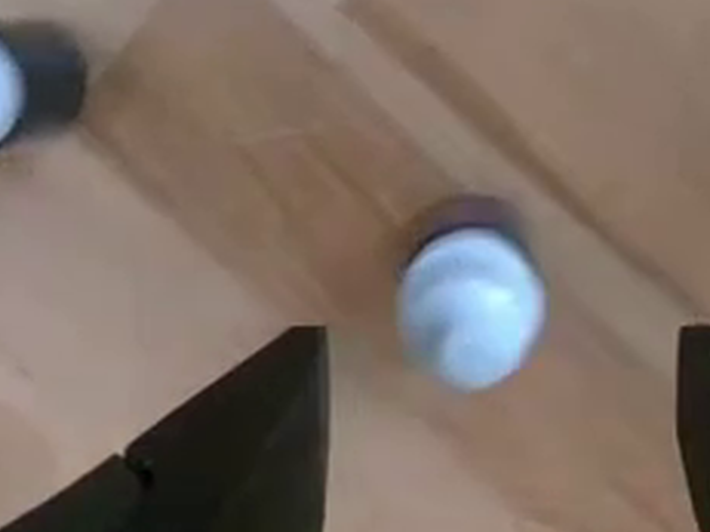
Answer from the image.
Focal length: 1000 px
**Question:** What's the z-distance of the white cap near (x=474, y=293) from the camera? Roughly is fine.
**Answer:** 0.12 meters or so.

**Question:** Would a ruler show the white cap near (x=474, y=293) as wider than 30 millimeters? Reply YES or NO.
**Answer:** NO

